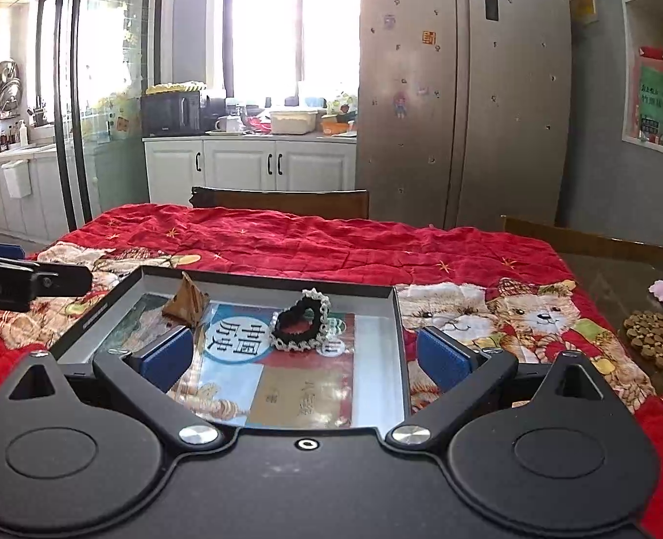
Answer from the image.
As the crow flies, the glossy book at (260,372) to the black scrunchie at (301,324) is 0.08 m.
The spot at pixel (532,17) lies at roughly 1.03 m from the camera.
In this image, the depth of the glossy book at (260,372) is roughly 0.32 m.
In this image, the depth of the black scrunchie at (301,324) is roughly 0.38 m.
distance from the spot at pixel (34,34) to the spot at pixel (11,223) is roughly 1.99 m
Along the camera's viewing axis, the spot at pixel (11,223) is 2.29 m out.
Of the spot at pixel (568,164) and the spot at pixel (206,134), the one nearer the lens is the spot at pixel (568,164).
